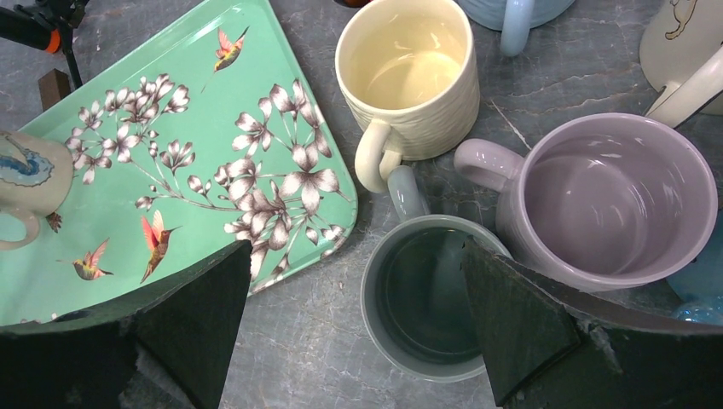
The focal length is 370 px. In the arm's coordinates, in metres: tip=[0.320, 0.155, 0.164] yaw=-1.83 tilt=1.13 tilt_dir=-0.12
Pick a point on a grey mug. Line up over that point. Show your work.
Grey mug: at (415, 302)
Going straight down, the gripper lands at: (409, 267)
Error right in the image ≈ 0.003 m
Error up in the image ≈ -0.026 m
Image right, in the arm's axes = (cos(yaw), sin(yaw)) = (cos(-1.83), sin(-1.83)) = (-0.256, -0.967)
Image up, in the arm's axes = (-sin(yaw), cos(yaw)) = (0.967, -0.256)
Move = error right × image right + error up × image up = 0.003 × (-0.256, -0.967) + (-0.026) × (0.967, -0.256) = (-0.026, 0.004) m
Goal = tip + move = (0.320, 0.155) + (-0.026, 0.004) = (0.294, 0.159) m
Distance to move = √((-0.026)² + 0.004²) = 0.026 m
Lined up already (within 0.02 m)? 0.026 ≥ 0.02, so no
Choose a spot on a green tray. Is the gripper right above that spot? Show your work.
Green tray: at (216, 158)
Going straight down, the gripper lands at: (409, 267)
Error right in the image ≈ -0.188 m
Error up in the image ≈ 0.108 m
Image right, in the arm's axes = (cos(yaw), sin(yaw)) = (cos(-1.83), sin(-1.83)) = (-0.256, -0.967)
Image up, in the arm's axes = (-sin(yaw), cos(yaw)) = (0.967, -0.256)
Move = error right × image right + error up × image up = -0.188 × (-0.256, -0.967) + 0.108 × (0.967, -0.256) = (0.153, 0.154) m
Goal = tip + move = (0.320, 0.155) + (0.153, 0.154) = (0.473, 0.309) m
Distance to move = √(0.153² + 0.154²) = 0.217 m
Lined up (within 0.02 m)? 0.217 ≥ 0.02, so no
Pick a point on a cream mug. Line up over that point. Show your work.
Cream mug: at (36, 159)
Going straight down, the gripper lands at: (409, 267)
Error right in the image ≈ -0.392 m
Error up in the image ≈ 0.116 m
Image right, in the arm's axes = (cos(yaw), sin(yaw)) = (cos(-1.83), sin(-1.83)) = (-0.256, -0.967)
Image up, in the arm's axes = (-sin(yaw), cos(yaw)) = (0.967, -0.256)
Move = error right × image right + error up × image up = -0.392 × (-0.256, -0.967) + 0.116 × (0.967, -0.256) = (0.213, 0.349) m
Goal = tip + move = (0.320, 0.155) + (0.213, 0.349) = (0.533, 0.504) m
Distance to move = √(0.213² + 0.349²) = 0.409 m
Lined up already (within 0.02 m)? 0.409 ≥ 0.02, so no
